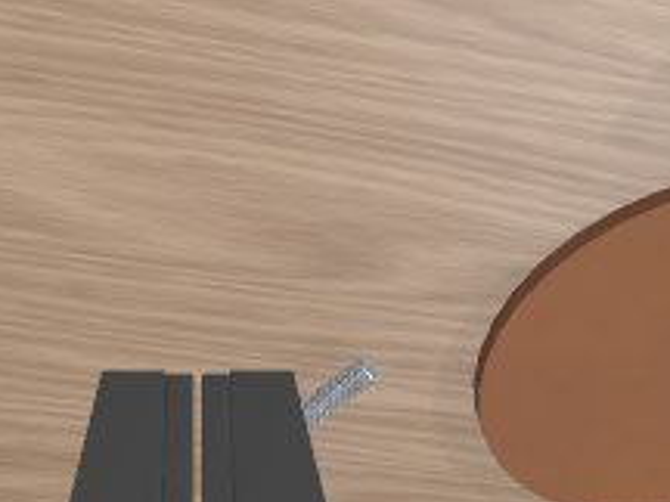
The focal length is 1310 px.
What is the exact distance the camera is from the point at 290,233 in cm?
25.7

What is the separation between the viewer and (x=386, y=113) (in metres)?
0.242

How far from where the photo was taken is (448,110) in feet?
0.802

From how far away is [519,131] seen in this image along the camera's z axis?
0.251 meters

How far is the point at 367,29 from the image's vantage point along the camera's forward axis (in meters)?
0.229

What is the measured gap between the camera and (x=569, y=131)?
9.97 inches

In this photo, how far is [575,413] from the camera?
302mm

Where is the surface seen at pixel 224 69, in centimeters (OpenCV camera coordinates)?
(-1.9, -3.2, 22.9)

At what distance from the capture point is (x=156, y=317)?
0.266 meters

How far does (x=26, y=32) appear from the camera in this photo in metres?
0.217
